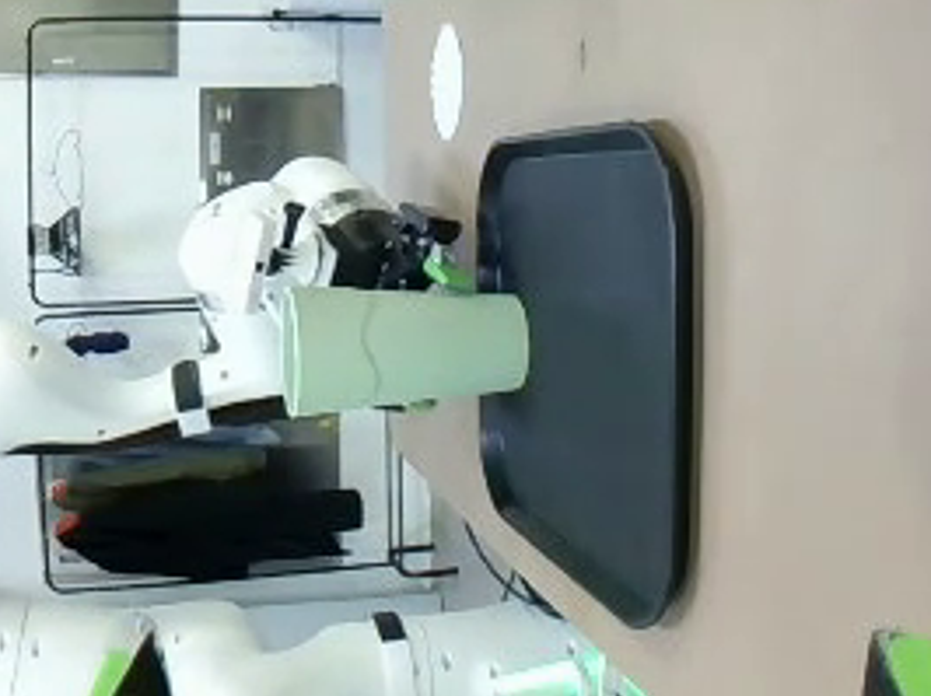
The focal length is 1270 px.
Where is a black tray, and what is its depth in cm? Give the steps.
Pixel: (582, 211)
Edges: (584, 131), (584, 589)
Apparent size = 589 - 131 = 458 px
Physical size ≈ 26.4 cm
Depth = focal length * physical size / apparent size = 1270 * 26.4 / 458 = 73.2 cm
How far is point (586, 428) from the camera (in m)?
0.737
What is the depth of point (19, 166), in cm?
422.5
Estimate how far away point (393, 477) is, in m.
4.577
